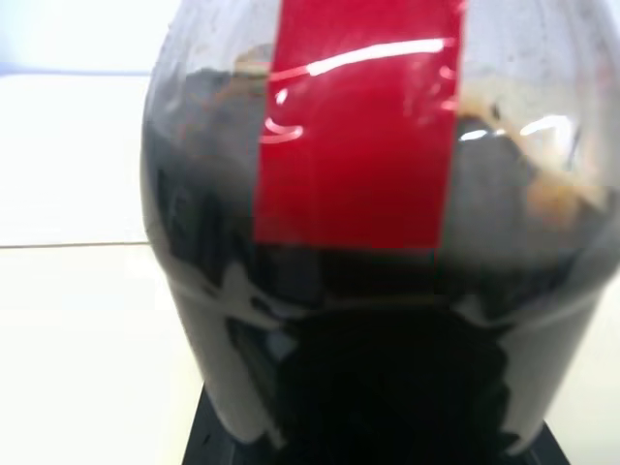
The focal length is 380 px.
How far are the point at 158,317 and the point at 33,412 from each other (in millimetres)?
55

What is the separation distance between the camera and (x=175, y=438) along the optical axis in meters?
0.129

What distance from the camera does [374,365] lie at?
4.47 inches

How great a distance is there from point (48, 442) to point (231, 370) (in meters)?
0.066

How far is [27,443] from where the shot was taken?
12.6 cm

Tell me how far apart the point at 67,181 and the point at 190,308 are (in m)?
0.201

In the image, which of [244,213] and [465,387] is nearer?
[465,387]

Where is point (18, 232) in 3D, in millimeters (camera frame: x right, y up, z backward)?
(-175, 1, -225)

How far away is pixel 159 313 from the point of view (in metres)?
0.174

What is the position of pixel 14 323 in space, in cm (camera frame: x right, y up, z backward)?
(-13.4, -4.0, -16.8)

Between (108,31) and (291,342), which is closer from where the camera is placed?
(291,342)

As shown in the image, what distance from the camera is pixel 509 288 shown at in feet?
0.526

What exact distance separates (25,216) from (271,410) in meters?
0.220

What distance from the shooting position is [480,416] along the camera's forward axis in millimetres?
103

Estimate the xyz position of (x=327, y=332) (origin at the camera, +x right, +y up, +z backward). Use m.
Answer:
(0.005, -0.032, -0.123)

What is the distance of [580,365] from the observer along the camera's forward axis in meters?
0.149

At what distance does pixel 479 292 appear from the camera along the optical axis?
0.140 m

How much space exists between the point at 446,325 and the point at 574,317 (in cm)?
5.9

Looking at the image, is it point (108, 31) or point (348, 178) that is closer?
point (348, 178)

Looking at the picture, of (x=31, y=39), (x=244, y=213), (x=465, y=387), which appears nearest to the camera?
(x=465, y=387)

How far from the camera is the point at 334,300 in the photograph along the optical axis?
0.421 feet

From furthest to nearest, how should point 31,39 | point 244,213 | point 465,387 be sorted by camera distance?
1. point 31,39
2. point 244,213
3. point 465,387

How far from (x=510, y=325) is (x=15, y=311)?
0.696 feet
